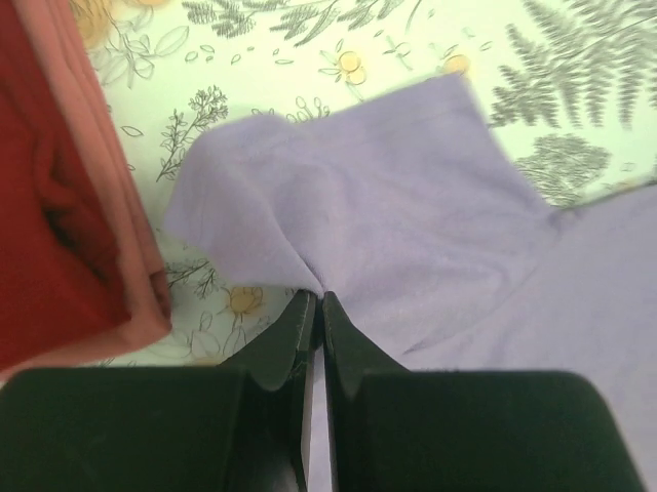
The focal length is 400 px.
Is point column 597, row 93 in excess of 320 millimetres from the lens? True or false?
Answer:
false
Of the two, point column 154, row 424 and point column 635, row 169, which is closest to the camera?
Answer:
point column 154, row 424
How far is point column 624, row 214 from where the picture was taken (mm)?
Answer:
approximately 232 millimetres
